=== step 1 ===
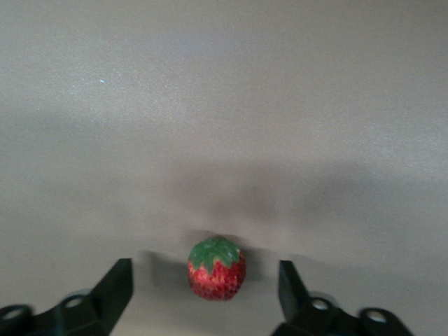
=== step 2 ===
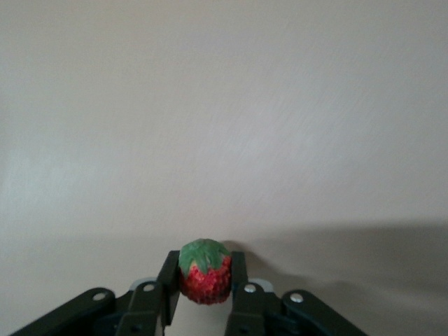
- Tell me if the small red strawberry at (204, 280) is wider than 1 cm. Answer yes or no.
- yes
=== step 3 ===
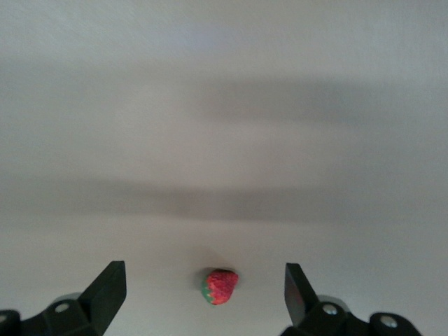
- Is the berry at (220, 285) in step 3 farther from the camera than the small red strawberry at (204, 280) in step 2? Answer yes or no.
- yes
